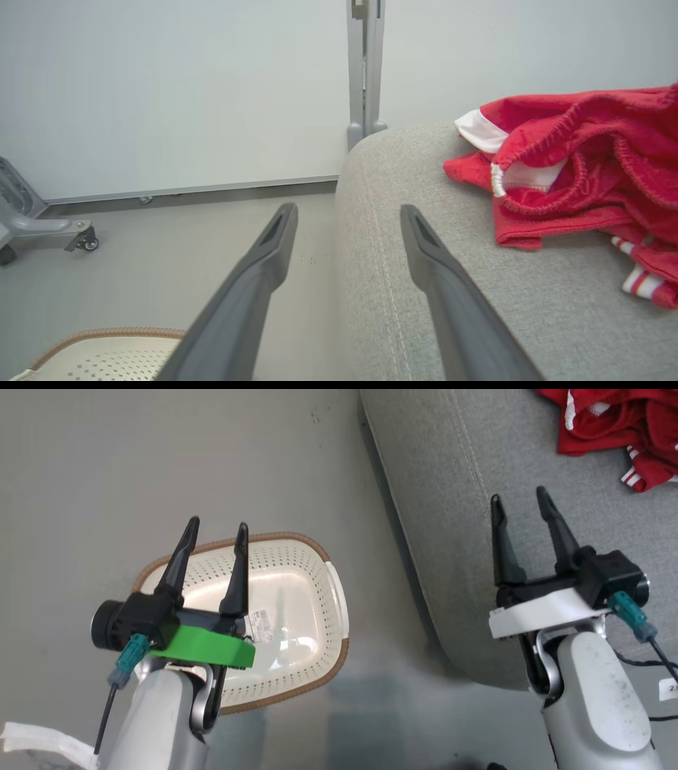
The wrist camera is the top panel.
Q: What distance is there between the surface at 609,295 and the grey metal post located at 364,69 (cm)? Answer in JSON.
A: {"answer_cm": 58.0}
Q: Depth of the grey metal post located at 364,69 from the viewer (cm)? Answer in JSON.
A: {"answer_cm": 60.6}
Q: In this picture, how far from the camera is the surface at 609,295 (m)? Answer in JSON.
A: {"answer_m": 0.153}
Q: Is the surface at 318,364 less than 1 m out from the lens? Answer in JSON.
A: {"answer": true}
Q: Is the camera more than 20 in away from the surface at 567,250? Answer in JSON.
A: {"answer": false}
